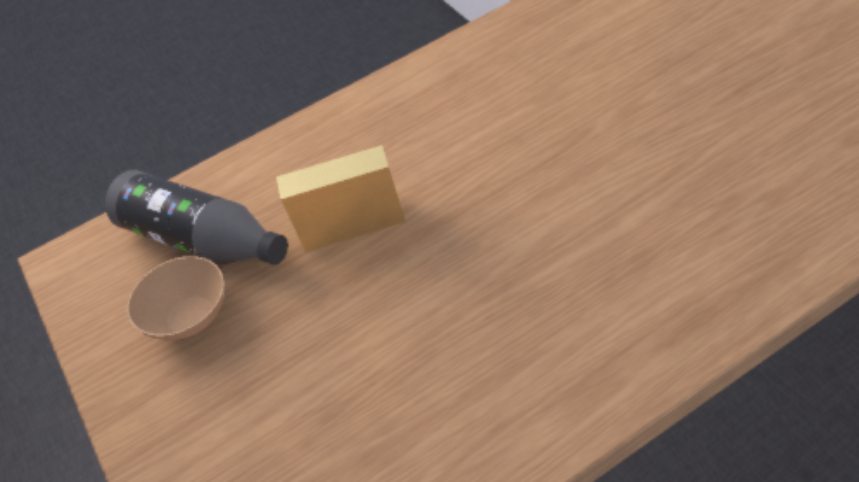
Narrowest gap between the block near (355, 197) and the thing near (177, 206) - 1 centimetre
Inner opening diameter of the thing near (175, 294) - 9 centimetres
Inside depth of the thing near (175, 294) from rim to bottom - 3 centimetres
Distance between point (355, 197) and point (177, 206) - 17 centimetres
